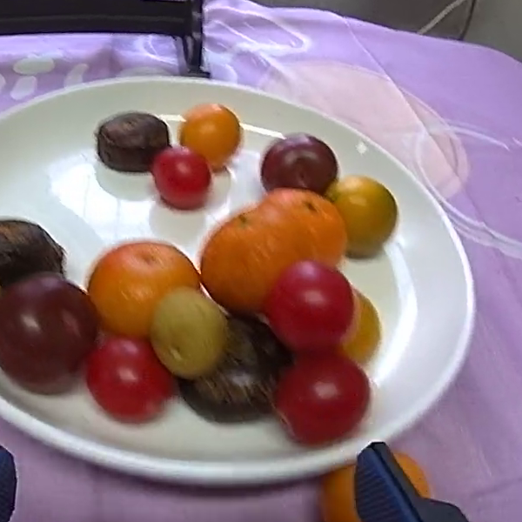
1. With pixel columns counted from the left edge, is the centre column minus the fruit plate at column 33, row 163's column negative or positive?
positive
2. Scanning this image left to right, as in English, would you reach the orange at column 130, row 277 after or before the centre?
before
3. If paint floods the photo upward from the bottom, does the red tomato at column 125, row 375 stay clear of it longer than the orange at column 130, row 277?
no
